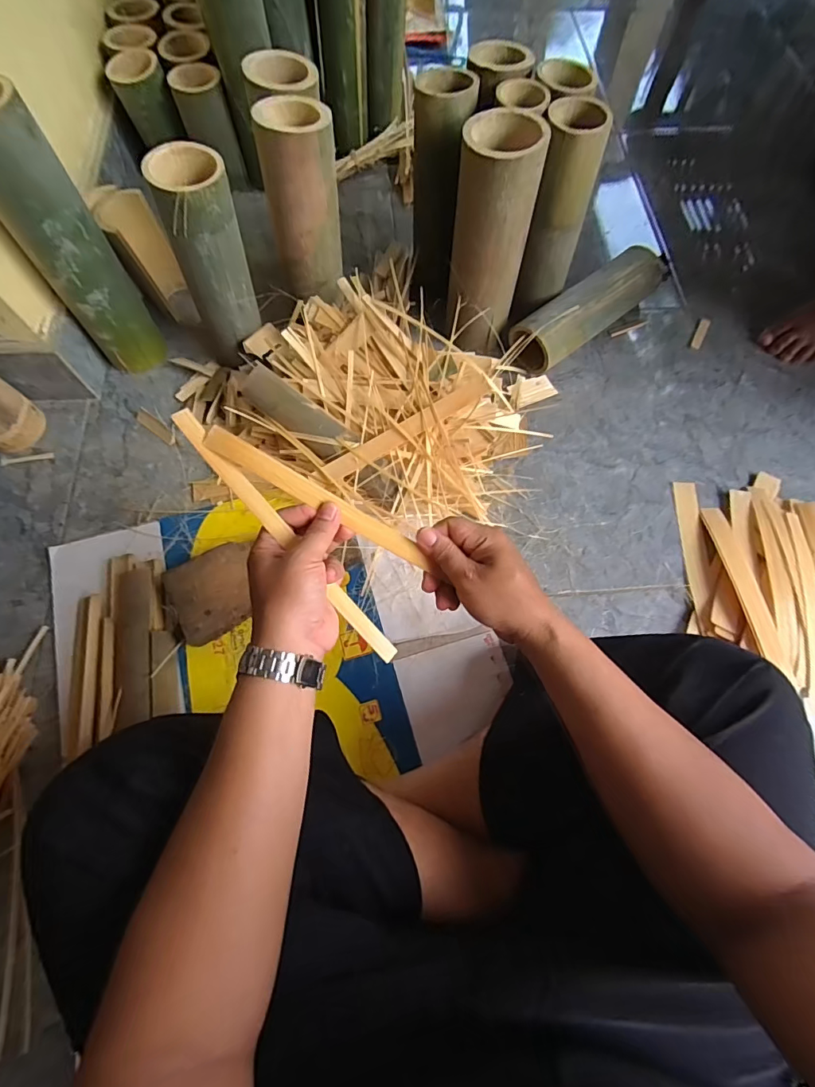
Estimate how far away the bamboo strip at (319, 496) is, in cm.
39.9
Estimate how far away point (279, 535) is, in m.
0.39
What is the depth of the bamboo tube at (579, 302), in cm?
74.9
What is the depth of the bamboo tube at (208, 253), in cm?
61.2
